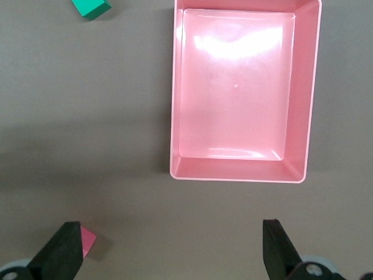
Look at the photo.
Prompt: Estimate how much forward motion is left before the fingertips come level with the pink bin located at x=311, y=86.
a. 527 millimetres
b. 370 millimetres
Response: b. 370 millimetres

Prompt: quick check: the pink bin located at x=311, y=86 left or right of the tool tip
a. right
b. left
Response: a. right

